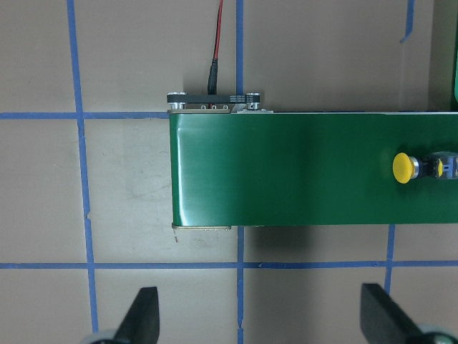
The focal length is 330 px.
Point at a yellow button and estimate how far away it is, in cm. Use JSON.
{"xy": [403, 165], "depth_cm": 42.1}
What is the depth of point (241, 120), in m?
0.427
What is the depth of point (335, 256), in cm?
53.5
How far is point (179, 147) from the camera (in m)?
0.432
